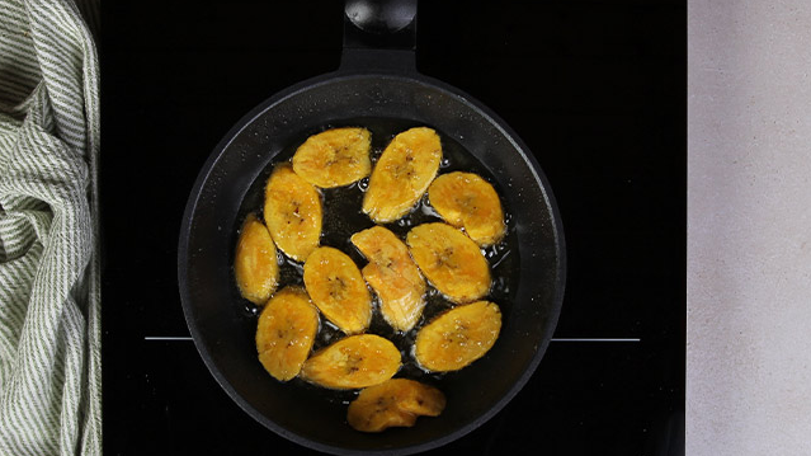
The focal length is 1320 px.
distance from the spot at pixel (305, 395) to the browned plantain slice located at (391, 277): 73 millimetres
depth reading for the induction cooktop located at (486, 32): 648 millimetres
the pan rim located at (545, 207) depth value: 618 millimetres
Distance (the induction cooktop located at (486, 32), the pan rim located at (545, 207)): 95 millimetres
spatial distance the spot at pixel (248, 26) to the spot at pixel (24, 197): 143 millimetres
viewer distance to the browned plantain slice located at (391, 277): 648 millimetres
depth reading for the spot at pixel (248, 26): 649 millimetres
